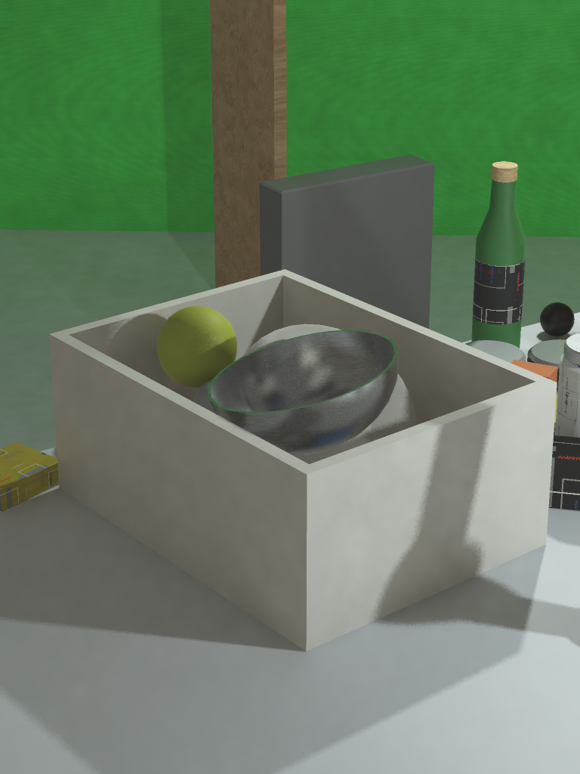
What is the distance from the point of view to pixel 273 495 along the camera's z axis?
143.3 centimetres

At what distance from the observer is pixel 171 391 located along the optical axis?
154.1 cm

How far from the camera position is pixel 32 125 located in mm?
4947

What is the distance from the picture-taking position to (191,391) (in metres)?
1.795

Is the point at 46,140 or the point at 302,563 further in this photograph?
the point at 46,140

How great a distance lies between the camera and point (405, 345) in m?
1.695

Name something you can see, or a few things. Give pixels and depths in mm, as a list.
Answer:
- bowl (307, 383): 1619 mm
- ball (556, 319): 2093 mm

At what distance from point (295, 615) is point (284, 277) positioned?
48.8 centimetres

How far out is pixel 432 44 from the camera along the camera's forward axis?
4.802m

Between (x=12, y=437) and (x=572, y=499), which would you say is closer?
(x=572, y=499)

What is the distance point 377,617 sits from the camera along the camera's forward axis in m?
1.501

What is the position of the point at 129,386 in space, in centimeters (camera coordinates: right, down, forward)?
(-15.0, 0.0, 157.5)

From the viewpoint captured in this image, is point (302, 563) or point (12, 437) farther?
point (12, 437)

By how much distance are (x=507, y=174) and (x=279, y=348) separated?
0.503 metres

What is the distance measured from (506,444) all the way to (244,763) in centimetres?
40.6

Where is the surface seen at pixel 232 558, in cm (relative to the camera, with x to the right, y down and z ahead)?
(-5.1, 15.3, 150.9)

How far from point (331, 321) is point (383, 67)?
3.176 m

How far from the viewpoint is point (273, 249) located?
3.190m
